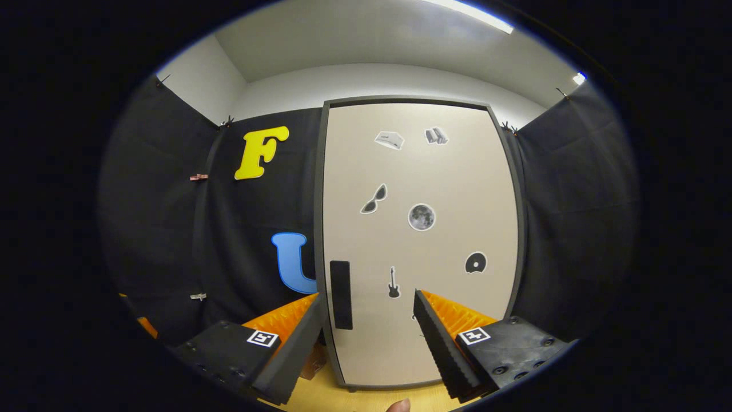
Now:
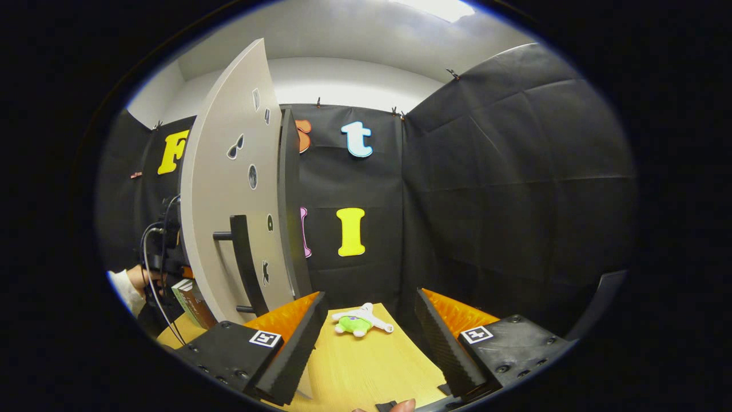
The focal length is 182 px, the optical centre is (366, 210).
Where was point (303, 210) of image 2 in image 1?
hidden
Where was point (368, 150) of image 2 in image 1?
hidden
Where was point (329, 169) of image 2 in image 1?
hidden
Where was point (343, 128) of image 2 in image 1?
hidden
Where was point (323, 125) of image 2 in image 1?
hidden
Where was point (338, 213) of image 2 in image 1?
hidden
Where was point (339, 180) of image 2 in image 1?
hidden
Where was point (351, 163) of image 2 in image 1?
hidden
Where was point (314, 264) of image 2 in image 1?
hidden
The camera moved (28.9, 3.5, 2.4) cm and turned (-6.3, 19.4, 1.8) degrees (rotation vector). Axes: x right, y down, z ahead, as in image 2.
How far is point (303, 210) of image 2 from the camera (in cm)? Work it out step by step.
In image 1: hidden, so can't triangulate
Depth by eye ≈ 91.2 cm
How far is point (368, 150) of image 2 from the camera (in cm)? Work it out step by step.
In image 1: hidden, so can't triangulate
Depth by eye ≈ 107.3 cm
